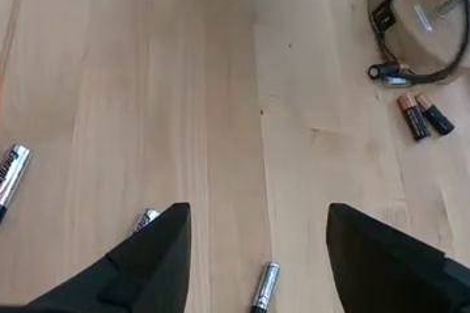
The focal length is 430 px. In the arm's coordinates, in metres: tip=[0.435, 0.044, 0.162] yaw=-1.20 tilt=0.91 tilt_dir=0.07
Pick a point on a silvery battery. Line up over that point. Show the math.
Silvery battery: at (261, 295)
Going straight down, the gripper lands at: (137, 304)
Gap right in the image ~ 0.079 m
Gap up in the image ~ 0.010 m
Image right, in the arm's axes = (cos(yaw), sin(yaw)) = (cos(-1.20), sin(-1.20)) = (0.362, -0.932)
Image up, in the arm's axes = (-sin(yaw), cos(yaw)) = (0.932, 0.362)
Move = gap right * image right + gap up * image up = 0.079 * (0.362, -0.932) + 0.010 * (0.932, 0.362) = (0.038, -0.070) m
Goal = tip + move = (0.435, 0.044) + (0.038, -0.070) = (0.473, -0.026) m
Distance to move = sqrt(0.038**2 + (-0.070)**2) = 0.080 m
Lined up already (within 0.02 m)? 0.080 >= 0.02, so no
